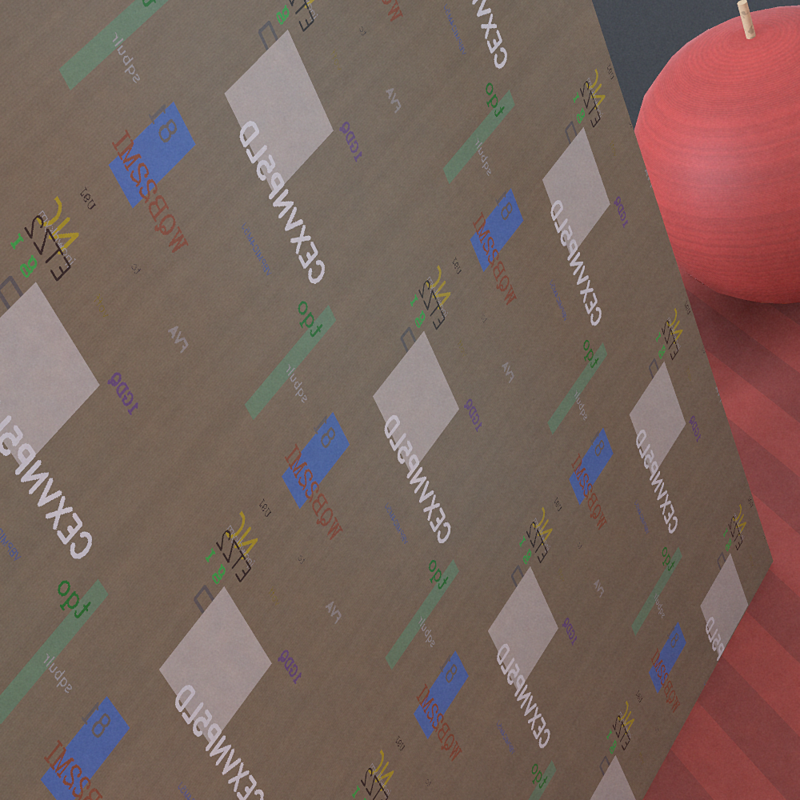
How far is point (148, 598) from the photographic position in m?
0.235

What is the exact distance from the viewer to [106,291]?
0.728 ft

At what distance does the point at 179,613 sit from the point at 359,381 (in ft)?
0.163

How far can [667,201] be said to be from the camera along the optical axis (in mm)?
438

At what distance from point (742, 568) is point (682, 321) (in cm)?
6.9

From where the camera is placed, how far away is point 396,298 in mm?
271

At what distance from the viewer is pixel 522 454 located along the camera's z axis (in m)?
0.306

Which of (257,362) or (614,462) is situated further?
(614,462)

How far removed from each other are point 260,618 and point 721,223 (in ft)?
0.714

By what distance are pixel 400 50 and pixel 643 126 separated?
0.634ft

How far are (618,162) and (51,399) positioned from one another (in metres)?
0.143

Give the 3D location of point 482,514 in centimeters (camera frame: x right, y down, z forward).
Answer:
(1.5, 2.1, 29.7)

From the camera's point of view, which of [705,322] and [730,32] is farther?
[705,322]

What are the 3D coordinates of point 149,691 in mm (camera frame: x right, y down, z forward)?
(-36, 42, 237)

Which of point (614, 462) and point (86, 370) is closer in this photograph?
point (86, 370)

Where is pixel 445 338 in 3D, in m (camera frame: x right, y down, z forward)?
(0.008, -0.010, 0.283)

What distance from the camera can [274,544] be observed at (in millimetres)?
254

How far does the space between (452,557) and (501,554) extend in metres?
0.015

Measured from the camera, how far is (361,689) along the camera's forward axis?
0.276 m

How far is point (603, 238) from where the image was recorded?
319 millimetres

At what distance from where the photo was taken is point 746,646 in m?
0.380

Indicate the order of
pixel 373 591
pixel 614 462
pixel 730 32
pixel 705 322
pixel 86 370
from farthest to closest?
pixel 705 322, pixel 730 32, pixel 614 462, pixel 373 591, pixel 86 370

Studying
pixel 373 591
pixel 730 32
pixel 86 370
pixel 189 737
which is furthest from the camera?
pixel 730 32
